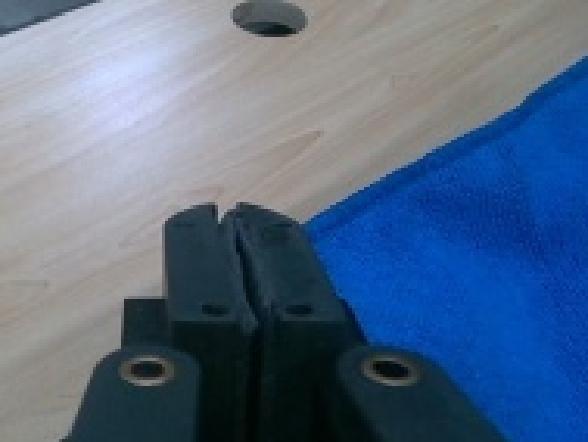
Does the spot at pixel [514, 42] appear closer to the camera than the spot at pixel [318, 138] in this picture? no
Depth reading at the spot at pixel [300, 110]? 384 mm or so.
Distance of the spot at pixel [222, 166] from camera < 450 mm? yes
